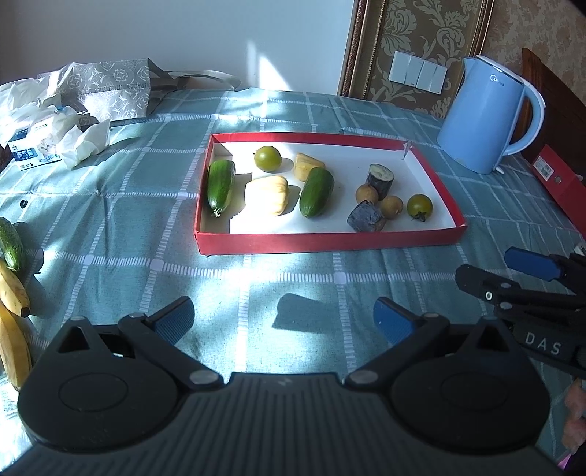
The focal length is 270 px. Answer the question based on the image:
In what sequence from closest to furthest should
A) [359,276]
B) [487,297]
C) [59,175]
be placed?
[487,297] → [359,276] → [59,175]

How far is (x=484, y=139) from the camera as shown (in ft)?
1.356

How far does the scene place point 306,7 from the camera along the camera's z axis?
523 millimetres

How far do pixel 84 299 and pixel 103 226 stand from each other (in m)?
0.096

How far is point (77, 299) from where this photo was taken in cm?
21.0

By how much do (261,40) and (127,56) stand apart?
400mm

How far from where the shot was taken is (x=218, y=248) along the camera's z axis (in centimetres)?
25.4

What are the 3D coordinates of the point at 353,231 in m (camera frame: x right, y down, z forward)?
(0.078, -0.001, 0.302)

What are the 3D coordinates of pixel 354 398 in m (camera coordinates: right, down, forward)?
(0.015, 0.035, 0.049)

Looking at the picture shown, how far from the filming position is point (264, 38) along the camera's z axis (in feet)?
1.977

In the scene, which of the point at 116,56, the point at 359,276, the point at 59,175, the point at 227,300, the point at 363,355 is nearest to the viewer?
the point at 363,355

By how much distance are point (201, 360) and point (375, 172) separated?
28.8 centimetres

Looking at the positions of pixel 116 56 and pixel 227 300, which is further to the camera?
pixel 116 56

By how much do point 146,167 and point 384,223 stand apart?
12.68 inches

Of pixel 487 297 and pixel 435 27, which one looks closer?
pixel 487 297

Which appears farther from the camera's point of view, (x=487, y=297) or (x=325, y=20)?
(x=325, y=20)

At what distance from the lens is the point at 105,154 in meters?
0.364

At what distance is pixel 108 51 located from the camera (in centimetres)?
54.9

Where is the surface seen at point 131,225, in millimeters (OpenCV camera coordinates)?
(-173, -8, 275)

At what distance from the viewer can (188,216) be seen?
0.294 meters

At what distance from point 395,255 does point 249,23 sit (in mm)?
676

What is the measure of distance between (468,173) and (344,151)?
0.921ft

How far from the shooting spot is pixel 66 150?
29.9 cm
